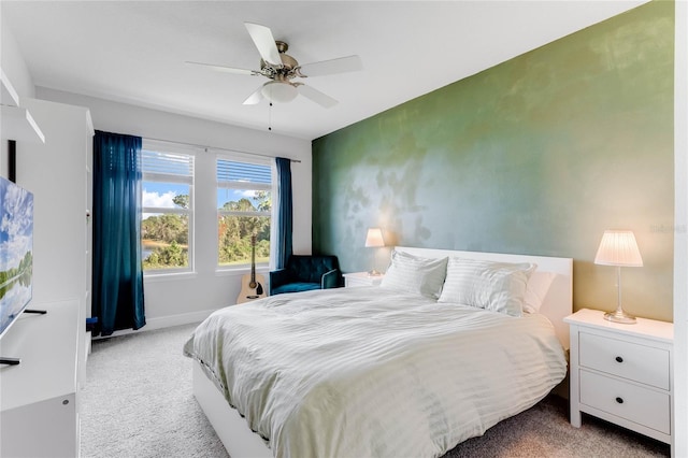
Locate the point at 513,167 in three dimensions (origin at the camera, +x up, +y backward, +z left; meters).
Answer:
(0.53, -2.83, -1.46)

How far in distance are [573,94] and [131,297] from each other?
4.75m

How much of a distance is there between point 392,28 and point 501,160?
145 centimetres

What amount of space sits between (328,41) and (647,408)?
3.11 metres

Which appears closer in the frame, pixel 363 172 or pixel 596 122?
pixel 596 122

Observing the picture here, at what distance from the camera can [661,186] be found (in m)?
2.08

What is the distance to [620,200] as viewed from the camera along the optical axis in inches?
88.4

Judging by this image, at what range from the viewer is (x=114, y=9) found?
2.16 m

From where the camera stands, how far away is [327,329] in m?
1.93

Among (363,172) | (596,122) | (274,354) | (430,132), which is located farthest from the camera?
(363,172)

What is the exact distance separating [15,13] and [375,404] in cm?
329

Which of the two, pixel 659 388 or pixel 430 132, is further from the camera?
pixel 430 132

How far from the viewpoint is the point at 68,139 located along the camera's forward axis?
8.79 ft

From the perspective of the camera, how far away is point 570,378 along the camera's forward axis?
84.7 inches

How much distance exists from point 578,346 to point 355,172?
10.5 ft

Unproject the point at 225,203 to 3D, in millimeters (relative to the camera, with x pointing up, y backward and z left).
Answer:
(356, -4621, 1676)

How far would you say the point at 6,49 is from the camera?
229 centimetres

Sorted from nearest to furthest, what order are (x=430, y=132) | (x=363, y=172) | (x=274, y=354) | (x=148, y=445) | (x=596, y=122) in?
(x=274, y=354)
(x=148, y=445)
(x=596, y=122)
(x=430, y=132)
(x=363, y=172)

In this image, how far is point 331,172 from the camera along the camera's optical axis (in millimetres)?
5004

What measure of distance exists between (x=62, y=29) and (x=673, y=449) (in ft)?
15.3

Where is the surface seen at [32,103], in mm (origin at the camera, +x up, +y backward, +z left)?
(983, -2570, 2442)

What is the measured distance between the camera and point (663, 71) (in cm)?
206

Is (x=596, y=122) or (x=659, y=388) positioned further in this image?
(x=596, y=122)
